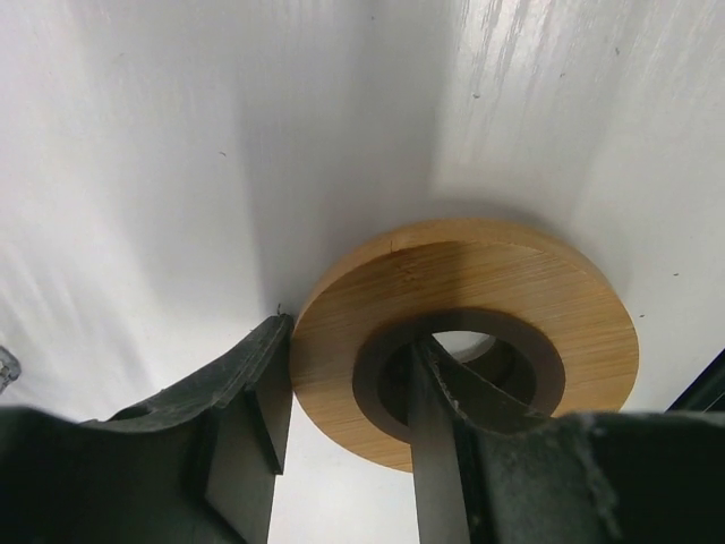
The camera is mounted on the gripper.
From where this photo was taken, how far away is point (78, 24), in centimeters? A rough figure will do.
Around 9 centimeters.

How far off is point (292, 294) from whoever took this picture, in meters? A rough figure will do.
It's 0.14 meters away.

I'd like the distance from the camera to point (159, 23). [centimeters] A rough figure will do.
9 centimeters or so.

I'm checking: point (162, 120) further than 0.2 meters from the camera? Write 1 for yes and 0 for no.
0

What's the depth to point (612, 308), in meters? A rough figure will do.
0.12 meters, roughly.

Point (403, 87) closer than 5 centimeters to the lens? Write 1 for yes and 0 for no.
0

